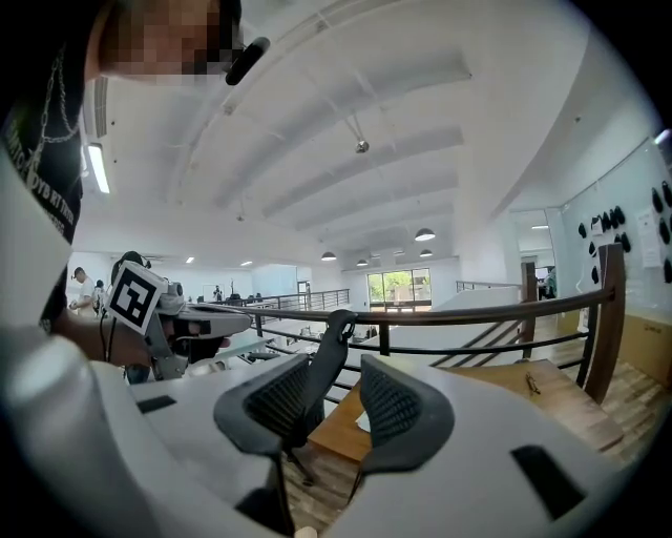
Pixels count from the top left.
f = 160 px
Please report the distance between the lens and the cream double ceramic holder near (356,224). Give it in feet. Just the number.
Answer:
Not in this picture
